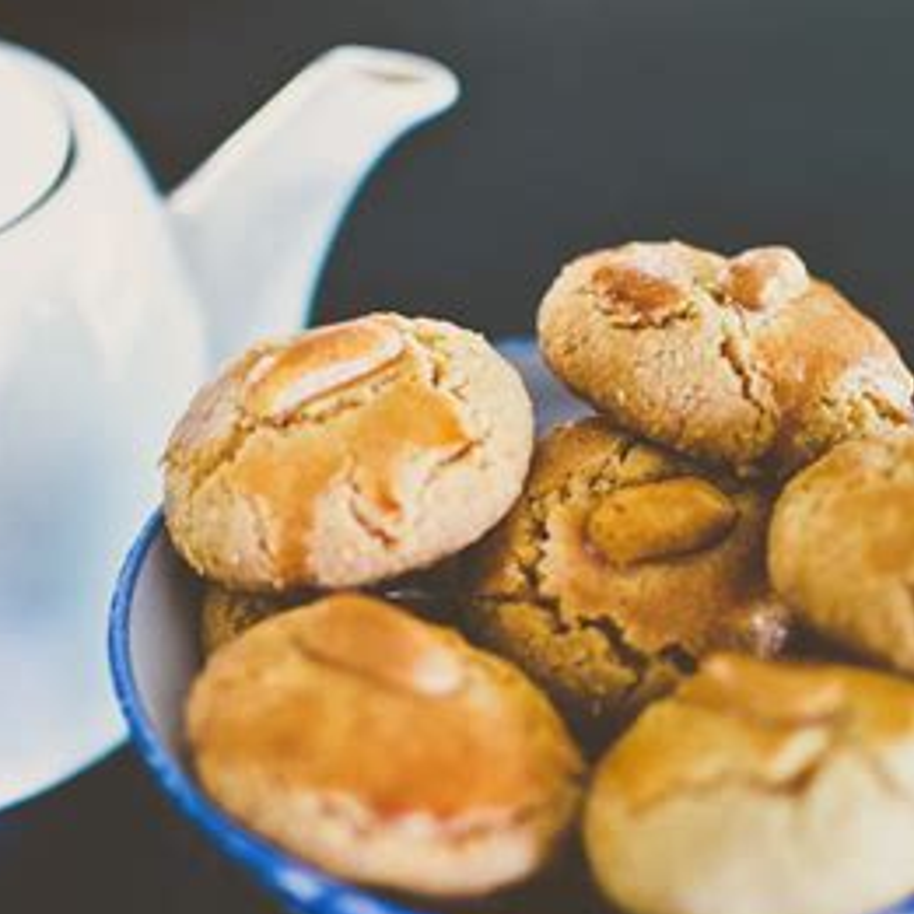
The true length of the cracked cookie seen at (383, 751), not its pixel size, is 43 millimeters.
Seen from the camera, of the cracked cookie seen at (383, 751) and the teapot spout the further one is the teapot spout.
